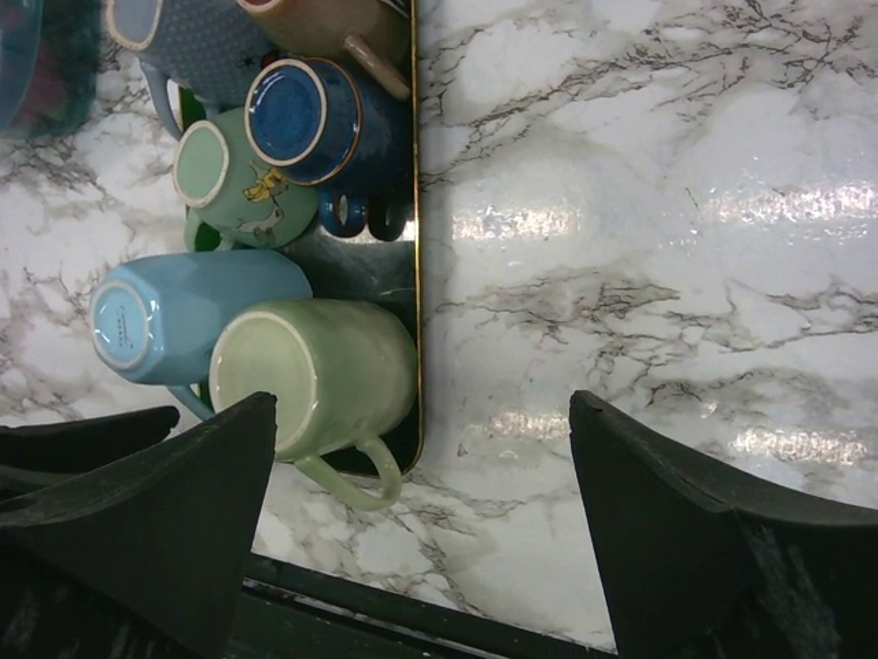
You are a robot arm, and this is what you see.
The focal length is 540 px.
Camera's view: is rightward or leftward the way to push the grey-blue mug at (202, 44) so it ends up touching the mint mug at (336, 360)? rightward
If a robot asked for the rightmost of the mint mug at (336, 360) and the grey-blue mug at (202, 44) picked the mint mug at (336, 360), did it make a mistake? no
